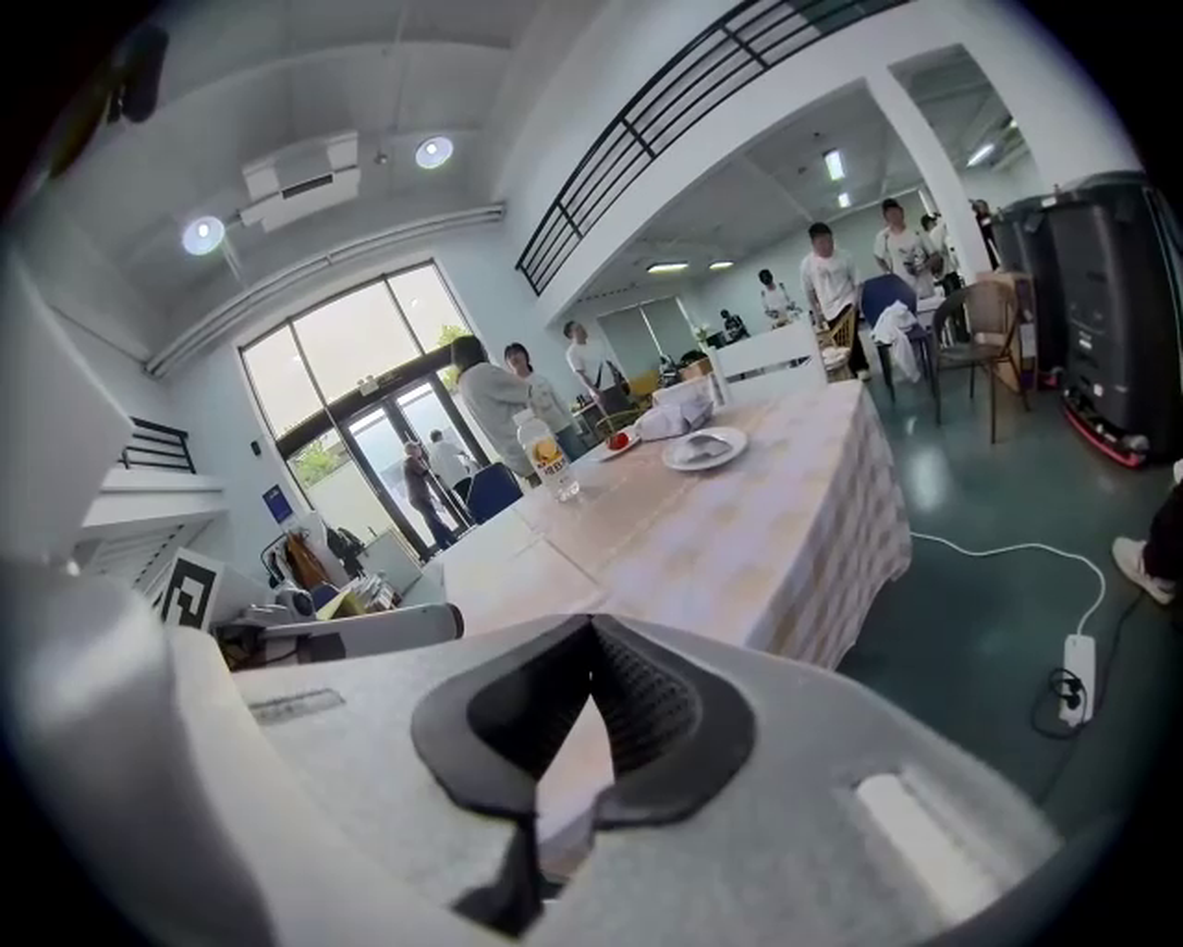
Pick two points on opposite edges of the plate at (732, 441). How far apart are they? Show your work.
True span: about 13.3 cm
Edge pixels: (663, 460), (748, 439)
Span in pixels = sqrt((748 - 663)^2 + (460 - 439)^2) = 88 px
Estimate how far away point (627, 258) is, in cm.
346.9
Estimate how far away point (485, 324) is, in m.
3.826
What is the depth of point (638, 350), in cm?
514.3
